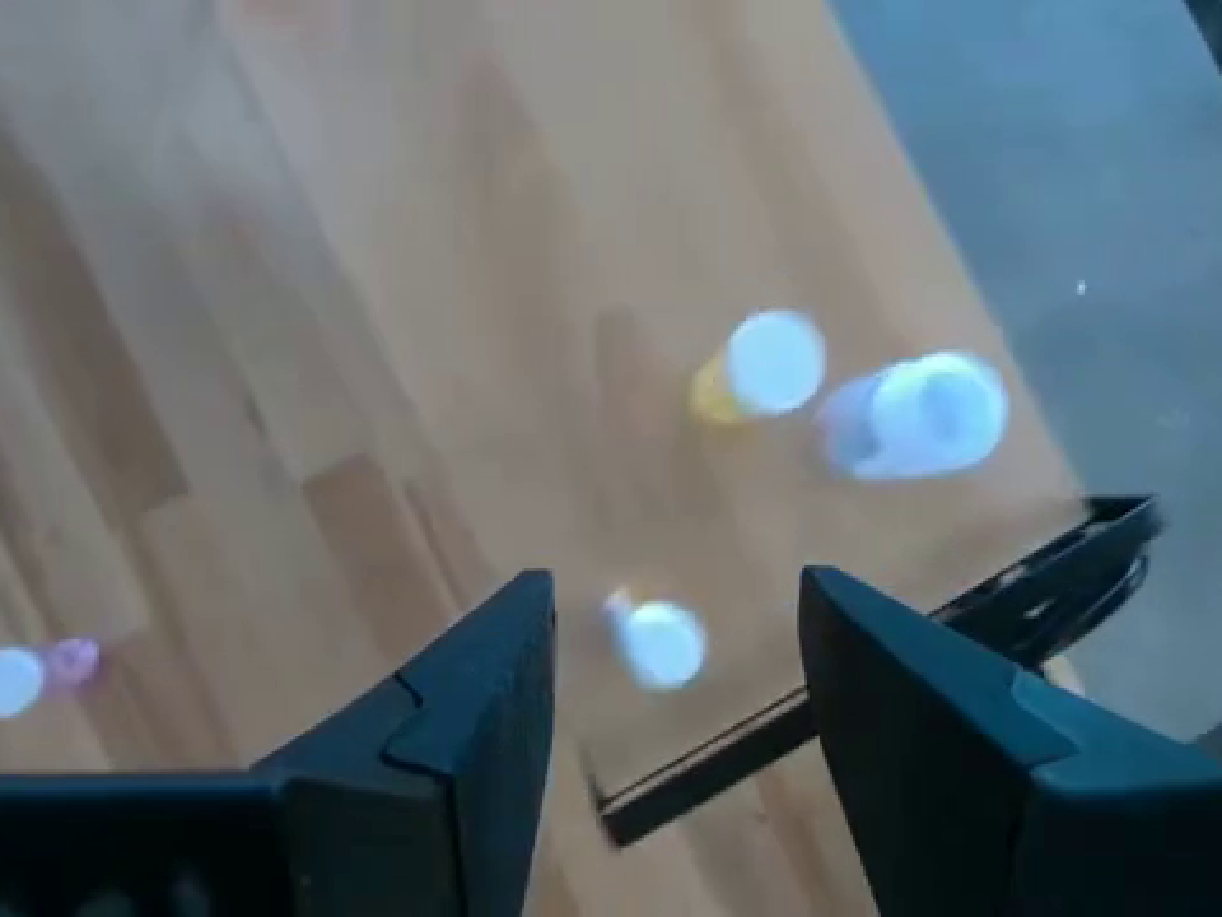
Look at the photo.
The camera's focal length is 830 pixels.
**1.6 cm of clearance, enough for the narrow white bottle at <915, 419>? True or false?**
false

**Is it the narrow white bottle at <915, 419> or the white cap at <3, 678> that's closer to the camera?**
the narrow white bottle

